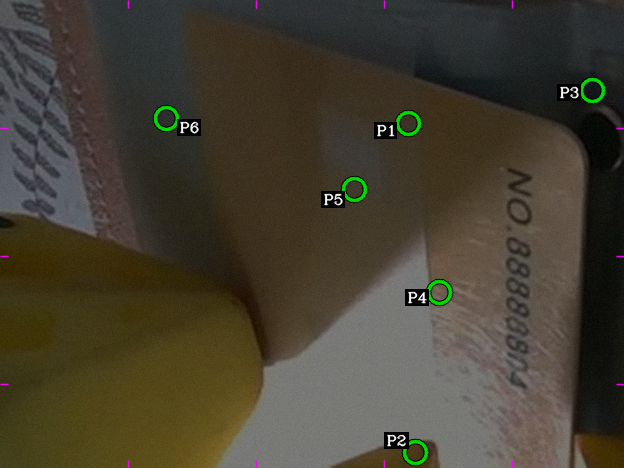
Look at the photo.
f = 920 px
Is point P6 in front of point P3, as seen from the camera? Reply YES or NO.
NO
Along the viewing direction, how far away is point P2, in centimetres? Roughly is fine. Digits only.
9
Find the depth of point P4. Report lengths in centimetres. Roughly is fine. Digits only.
10
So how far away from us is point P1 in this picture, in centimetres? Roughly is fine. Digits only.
9
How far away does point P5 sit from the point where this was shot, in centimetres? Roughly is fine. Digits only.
10
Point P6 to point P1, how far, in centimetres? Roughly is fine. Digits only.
4
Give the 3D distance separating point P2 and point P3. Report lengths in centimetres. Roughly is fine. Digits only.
4
